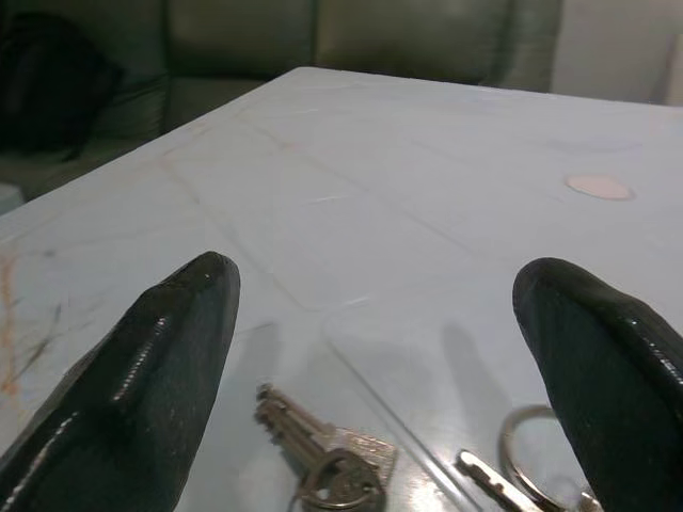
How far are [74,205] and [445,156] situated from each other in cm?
29.8

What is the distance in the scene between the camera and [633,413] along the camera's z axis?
6.4cm

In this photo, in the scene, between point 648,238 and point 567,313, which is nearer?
point 567,313

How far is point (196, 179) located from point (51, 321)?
164mm

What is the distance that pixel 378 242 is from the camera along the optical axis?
0.257 meters

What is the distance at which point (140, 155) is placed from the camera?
0.363 metres

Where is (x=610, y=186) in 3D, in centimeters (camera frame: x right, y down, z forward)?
(21.8, -5.1, 35.0)

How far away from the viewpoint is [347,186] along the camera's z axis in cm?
32.7

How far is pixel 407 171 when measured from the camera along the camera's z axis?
36.1cm

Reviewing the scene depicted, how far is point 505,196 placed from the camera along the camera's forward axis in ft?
1.060

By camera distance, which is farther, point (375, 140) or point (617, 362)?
point (375, 140)

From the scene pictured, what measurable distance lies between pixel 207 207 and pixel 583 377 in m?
0.253

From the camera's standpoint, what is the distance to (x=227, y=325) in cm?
9.5

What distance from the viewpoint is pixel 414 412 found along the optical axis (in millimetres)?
153

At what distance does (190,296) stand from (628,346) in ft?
0.231

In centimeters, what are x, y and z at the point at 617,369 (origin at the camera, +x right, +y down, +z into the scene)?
(4.2, 1.9, 6.6)
